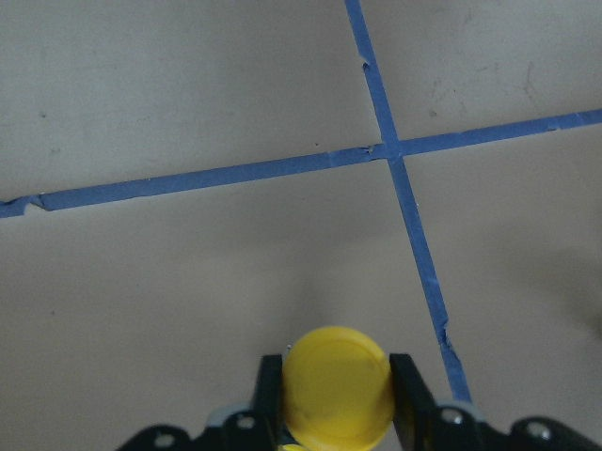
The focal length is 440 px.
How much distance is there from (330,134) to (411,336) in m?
0.126

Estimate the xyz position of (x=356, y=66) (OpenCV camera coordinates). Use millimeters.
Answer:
(34, -101, 276)

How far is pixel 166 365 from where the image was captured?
22.0cm

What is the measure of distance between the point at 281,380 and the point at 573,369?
0.195m

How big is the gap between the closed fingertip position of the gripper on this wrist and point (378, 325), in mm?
85

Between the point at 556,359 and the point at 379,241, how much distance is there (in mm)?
122

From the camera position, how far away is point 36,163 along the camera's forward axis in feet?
0.768

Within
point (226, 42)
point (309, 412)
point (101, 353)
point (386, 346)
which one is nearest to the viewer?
point (309, 412)

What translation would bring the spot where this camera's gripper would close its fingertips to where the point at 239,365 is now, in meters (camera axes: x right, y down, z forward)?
(-0.044, 0.015, 0.065)

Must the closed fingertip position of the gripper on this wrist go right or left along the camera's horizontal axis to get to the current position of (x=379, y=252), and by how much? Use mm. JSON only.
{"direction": "right", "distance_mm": 32}

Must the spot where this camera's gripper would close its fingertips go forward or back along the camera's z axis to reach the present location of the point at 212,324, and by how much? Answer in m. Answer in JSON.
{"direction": "forward", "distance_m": 0.067}

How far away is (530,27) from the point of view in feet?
0.997

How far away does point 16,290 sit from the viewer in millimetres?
218

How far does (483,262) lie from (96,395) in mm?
220

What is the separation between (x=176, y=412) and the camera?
0.706 ft

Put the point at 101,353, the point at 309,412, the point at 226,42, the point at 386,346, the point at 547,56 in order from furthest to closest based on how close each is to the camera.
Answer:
the point at 547,56 > the point at 226,42 > the point at 386,346 > the point at 101,353 > the point at 309,412

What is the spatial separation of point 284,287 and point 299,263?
0.015 m

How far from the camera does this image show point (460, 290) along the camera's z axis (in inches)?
9.89

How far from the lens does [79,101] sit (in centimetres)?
24.5

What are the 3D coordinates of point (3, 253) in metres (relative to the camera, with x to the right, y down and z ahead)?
(-0.152, 0.014, 0.221)

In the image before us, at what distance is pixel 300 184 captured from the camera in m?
0.253

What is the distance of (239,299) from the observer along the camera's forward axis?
233 mm

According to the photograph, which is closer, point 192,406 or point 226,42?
point 192,406

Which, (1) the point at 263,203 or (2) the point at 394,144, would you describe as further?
(2) the point at 394,144

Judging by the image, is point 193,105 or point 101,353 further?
point 193,105

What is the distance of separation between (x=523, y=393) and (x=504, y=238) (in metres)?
0.088

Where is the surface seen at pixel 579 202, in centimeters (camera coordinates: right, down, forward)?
(17.6, -1.5, 27.6)
